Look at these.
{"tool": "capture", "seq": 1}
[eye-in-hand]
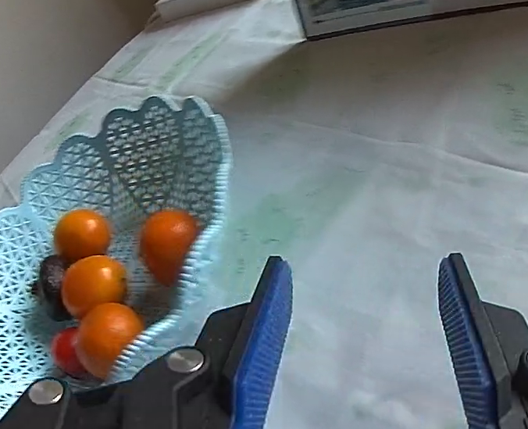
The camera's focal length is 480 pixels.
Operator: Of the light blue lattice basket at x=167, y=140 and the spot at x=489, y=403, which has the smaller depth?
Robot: the spot at x=489, y=403
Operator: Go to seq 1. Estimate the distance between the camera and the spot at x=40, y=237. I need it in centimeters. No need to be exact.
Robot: roughly 33 cm
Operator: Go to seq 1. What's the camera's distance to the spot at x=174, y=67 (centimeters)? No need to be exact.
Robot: roughly 47 cm
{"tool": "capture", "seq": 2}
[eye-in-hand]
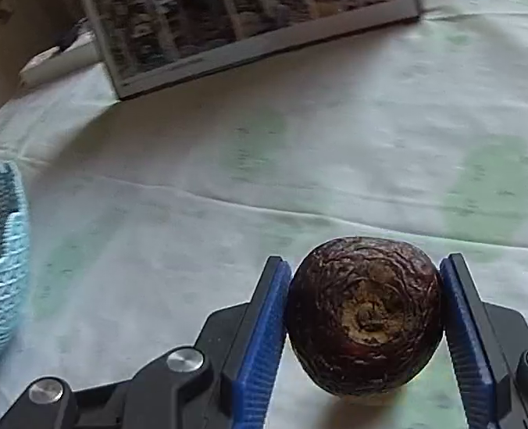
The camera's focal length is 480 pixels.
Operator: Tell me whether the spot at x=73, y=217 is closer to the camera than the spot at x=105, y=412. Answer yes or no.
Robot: no
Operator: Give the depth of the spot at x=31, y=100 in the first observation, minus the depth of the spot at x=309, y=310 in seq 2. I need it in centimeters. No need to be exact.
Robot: 69 cm
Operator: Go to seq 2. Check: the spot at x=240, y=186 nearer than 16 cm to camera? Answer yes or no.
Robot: no
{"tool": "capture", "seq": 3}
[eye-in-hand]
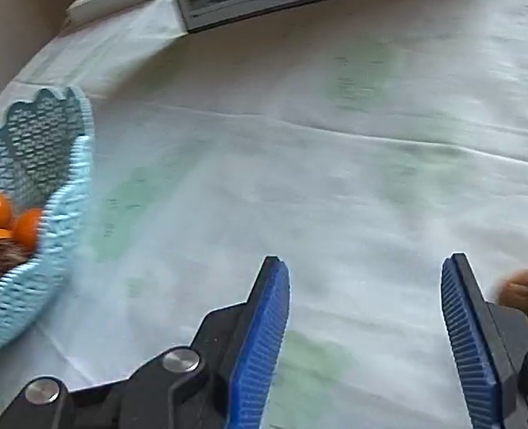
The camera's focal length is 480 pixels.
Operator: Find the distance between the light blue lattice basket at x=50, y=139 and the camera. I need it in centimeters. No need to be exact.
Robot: roughly 34 cm
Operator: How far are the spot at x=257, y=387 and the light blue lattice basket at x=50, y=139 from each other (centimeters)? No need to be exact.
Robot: roughly 31 cm
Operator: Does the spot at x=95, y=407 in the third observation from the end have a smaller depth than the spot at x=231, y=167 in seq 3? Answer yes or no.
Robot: yes
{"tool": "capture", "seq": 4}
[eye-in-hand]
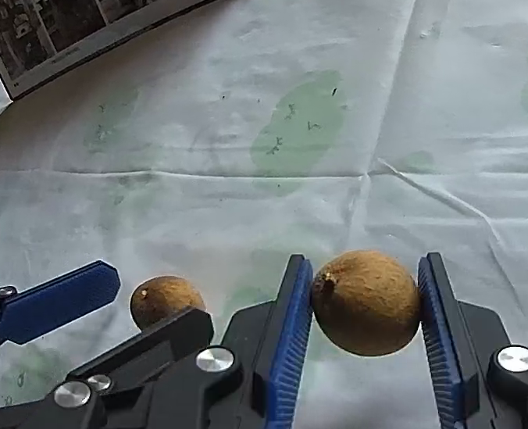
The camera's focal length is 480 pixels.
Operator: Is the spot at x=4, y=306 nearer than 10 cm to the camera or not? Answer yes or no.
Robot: no
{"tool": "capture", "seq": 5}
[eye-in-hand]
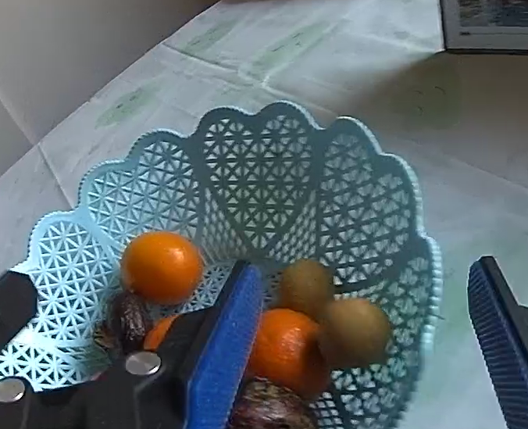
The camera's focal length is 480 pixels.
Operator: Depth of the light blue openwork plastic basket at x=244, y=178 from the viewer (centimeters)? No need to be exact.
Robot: roughly 26 cm
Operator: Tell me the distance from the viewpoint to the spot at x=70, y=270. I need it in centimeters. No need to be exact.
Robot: roughly 26 cm
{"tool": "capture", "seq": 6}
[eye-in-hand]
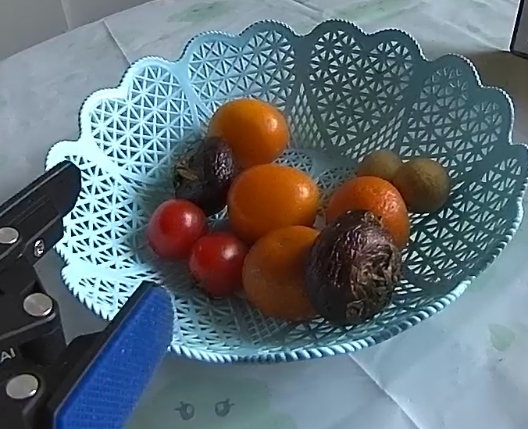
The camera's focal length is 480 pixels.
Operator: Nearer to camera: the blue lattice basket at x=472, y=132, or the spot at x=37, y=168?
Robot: the blue lattice basket at x=472, y=132
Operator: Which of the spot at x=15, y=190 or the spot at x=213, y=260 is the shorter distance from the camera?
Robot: the spot at x=213, y=260
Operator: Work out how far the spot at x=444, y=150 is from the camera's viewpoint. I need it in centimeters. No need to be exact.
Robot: roughly 23 cm
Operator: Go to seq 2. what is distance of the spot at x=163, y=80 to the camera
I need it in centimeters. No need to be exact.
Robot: roughly 42 cm
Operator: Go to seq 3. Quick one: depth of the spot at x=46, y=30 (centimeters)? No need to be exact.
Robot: roughly 86 cm
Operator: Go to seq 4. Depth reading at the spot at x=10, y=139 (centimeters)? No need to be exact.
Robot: roughly 38 cm
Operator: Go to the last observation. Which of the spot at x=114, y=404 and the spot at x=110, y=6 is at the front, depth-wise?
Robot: the spot at x=114, y=404
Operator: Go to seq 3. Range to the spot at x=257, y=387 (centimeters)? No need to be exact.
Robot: roughly 9 cm
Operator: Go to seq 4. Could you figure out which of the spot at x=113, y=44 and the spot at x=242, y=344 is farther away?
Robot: the spot at x=113, y=44
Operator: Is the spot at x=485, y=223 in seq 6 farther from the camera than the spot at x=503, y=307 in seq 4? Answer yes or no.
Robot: yes
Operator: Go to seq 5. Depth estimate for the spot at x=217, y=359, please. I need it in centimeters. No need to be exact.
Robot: roughly 9 cm
